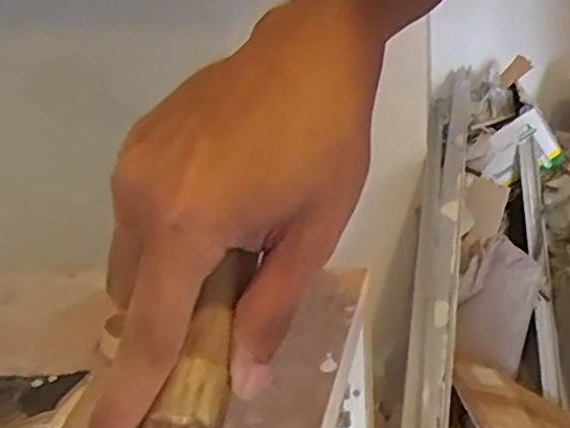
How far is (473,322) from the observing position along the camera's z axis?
5.115ft

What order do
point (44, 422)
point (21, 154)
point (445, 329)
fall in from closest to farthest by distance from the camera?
1. point (44, 422)
2. point (21, 154)
3. point (445, 329)

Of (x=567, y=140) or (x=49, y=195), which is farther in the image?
(x=567, y=140)

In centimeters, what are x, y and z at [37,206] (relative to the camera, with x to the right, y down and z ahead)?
(-27.6, -1.0, 74.5)

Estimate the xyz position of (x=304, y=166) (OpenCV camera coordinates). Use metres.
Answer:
(0.007, -0.016, 0.213)

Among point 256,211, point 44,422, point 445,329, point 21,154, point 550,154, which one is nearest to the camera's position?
point 256,211

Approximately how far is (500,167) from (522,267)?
1.078 ft

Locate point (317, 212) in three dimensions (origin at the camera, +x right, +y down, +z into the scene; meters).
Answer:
(0.012, -0.001, 0.221)

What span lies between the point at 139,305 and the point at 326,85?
0.322ft

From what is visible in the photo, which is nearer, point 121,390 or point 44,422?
point 121,390

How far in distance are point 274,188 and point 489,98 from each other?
191.2cm

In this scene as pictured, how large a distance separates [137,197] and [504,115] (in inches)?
73.97

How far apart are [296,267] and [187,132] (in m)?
0.06

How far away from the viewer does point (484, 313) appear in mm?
1567

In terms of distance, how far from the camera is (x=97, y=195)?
76.5 centimetres

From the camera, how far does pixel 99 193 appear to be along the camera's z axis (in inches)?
30.11

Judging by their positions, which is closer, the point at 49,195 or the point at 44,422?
the point at 44,422

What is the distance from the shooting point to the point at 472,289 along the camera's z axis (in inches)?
63.24

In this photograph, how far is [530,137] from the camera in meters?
1.72

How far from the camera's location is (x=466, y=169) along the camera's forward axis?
1.71 metres

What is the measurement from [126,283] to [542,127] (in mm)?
1724

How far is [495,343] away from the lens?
60.29 inches

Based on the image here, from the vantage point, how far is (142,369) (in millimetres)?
208
